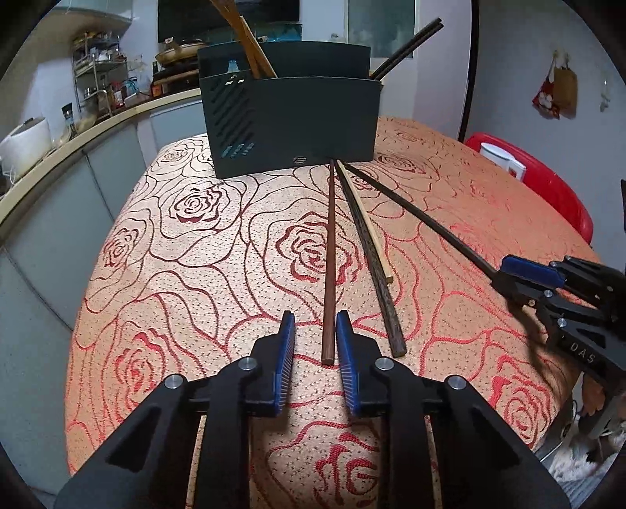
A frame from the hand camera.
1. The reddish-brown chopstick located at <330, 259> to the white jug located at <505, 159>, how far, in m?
about 0.777 meters
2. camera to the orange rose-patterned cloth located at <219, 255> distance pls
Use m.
about 0.173 meters
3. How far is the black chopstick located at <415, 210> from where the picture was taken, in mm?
about 211 millimeters
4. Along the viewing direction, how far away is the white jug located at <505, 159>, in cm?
about 53.5 centimeters
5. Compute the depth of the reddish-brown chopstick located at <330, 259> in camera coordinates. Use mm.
about 168 millimeters
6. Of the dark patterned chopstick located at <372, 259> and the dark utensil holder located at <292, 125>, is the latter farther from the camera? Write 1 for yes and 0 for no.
1
